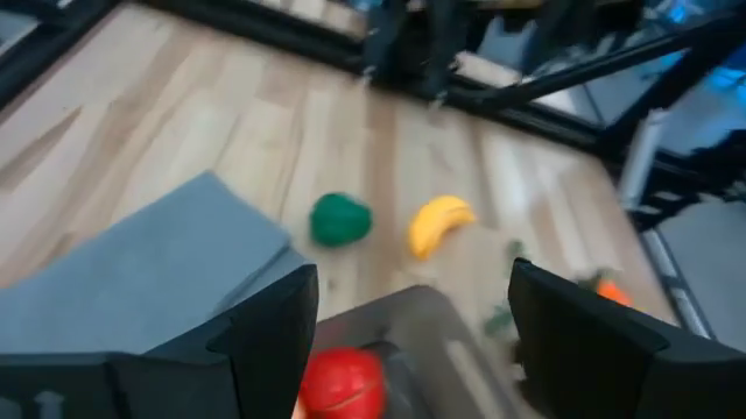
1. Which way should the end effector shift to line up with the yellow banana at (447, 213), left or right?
The answer is right.
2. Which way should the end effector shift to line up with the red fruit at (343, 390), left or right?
The answer is left.
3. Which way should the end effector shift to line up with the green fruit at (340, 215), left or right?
The answer is left.
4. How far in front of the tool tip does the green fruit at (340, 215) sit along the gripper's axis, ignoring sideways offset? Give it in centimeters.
The green fruit at (340, 215): 20.6 centimeters.
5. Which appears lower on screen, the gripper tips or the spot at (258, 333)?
The spot at (258, 333) is lower in the image.
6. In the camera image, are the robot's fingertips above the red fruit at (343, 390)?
Yes.
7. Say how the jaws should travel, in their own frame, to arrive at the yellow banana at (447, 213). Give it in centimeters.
Shift 6.1 centimeters right, 7.7 centimeters down and 26.7 centimeters forward.
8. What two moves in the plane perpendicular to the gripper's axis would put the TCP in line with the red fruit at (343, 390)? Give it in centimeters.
To center the red fruit at (343, 390) on the tool axis, the gripper moves 3.1 centimeters left and 12.3 centimeters down.
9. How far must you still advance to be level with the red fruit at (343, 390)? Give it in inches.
3.2 inches from the fingertips.
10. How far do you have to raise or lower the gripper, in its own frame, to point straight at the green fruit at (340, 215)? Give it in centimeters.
For the arm to point straight at the green fruit at (340, 215), its up/down shift in gripper coordinates is 5.7 centimeters down.
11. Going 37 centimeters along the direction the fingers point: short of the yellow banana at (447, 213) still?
no
